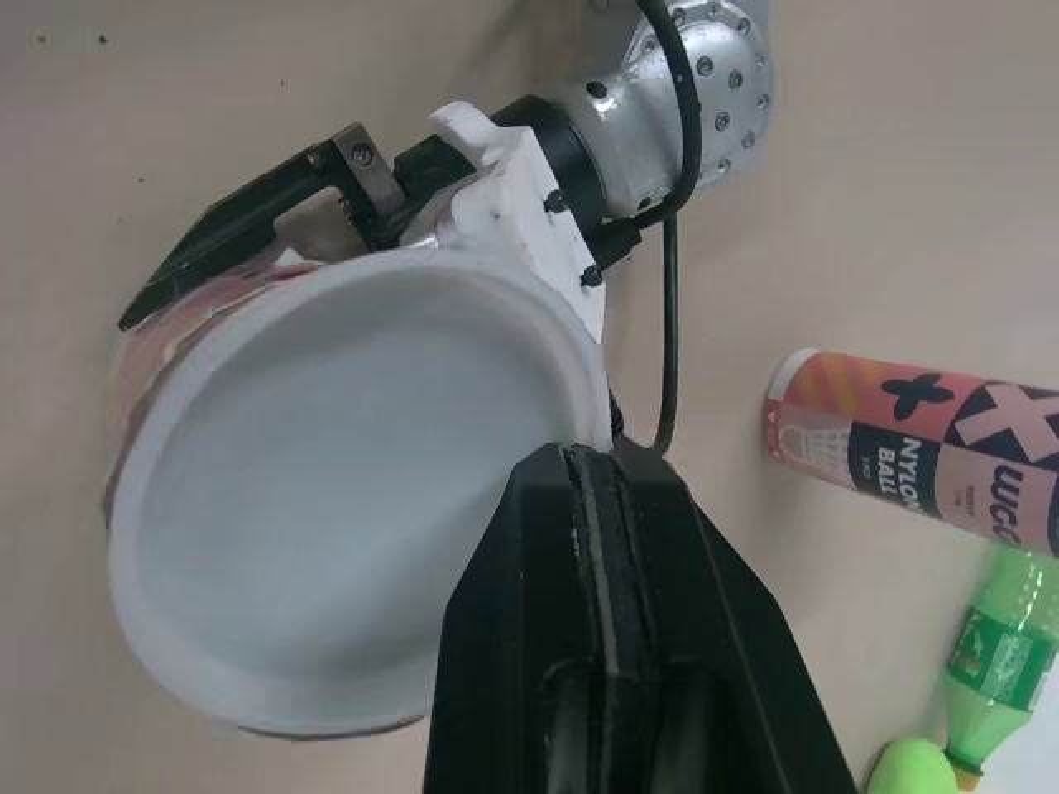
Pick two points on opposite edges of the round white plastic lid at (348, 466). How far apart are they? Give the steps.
Physical size: about 6.8 cm
Edges: (189, 703), (489, 259)
Size in pixels = sqrt((489 - 189)^2 + (703 - 259)^2) = 536 px
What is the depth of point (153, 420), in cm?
6.9
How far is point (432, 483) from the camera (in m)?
0.103
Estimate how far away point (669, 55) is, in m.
0.178
